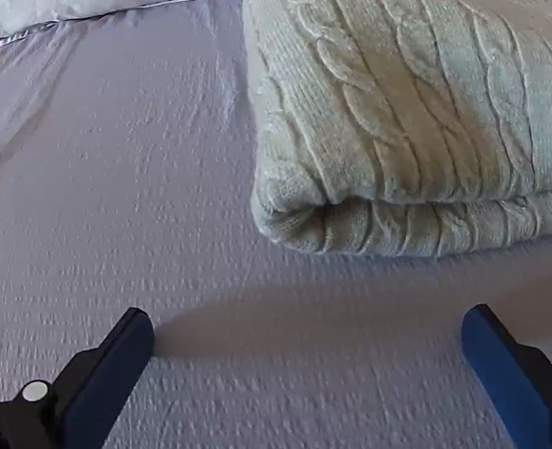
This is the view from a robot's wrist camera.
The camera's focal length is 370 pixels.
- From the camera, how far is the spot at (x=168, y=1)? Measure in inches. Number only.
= 10.1
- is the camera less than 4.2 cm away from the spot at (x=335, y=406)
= no
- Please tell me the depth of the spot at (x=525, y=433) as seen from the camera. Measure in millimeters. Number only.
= 60
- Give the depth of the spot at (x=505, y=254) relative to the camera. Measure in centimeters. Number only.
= 11.4
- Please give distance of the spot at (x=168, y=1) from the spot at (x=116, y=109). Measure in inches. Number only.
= 5.7
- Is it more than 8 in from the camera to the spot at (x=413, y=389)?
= no
